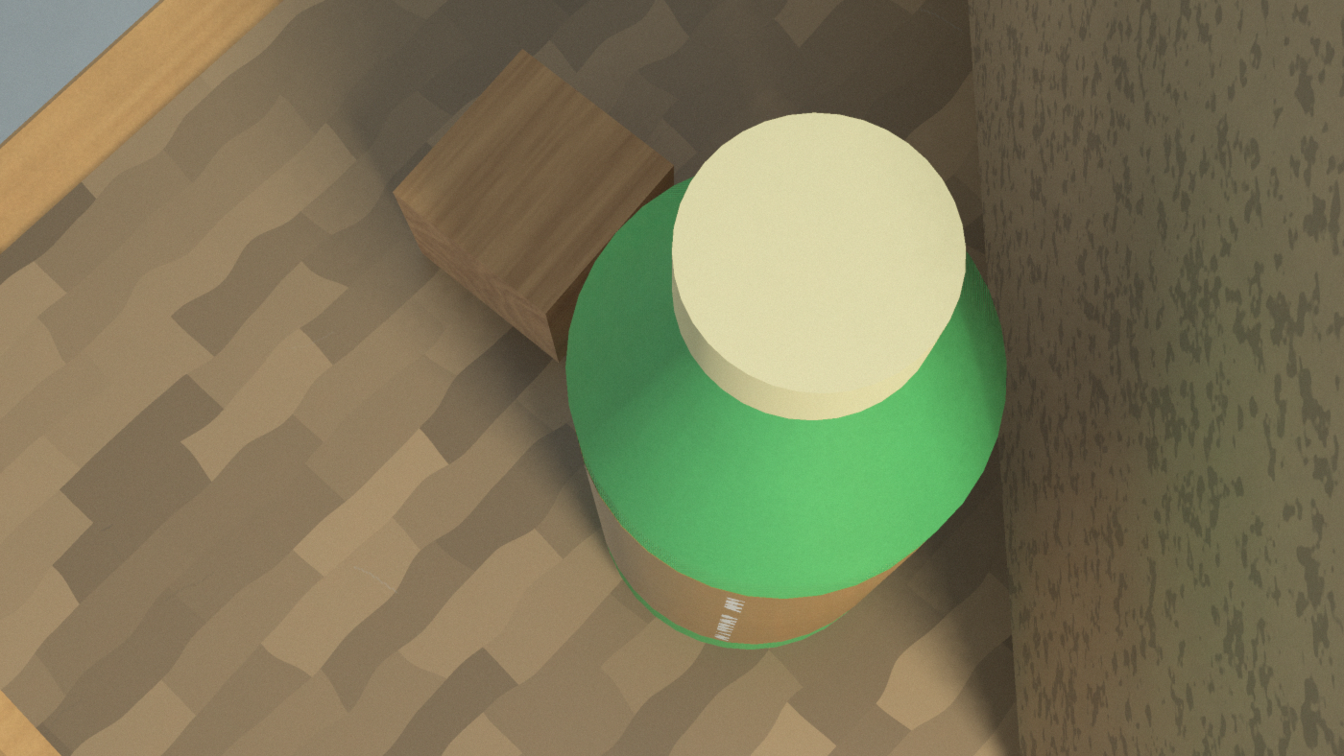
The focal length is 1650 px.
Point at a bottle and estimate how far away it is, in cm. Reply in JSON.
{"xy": [783, 380], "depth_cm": 16.6}
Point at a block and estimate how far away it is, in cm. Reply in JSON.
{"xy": [529, 197], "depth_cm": 30.1}
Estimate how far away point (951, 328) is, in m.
0.20
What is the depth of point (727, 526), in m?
0.20
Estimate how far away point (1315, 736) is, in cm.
17.0
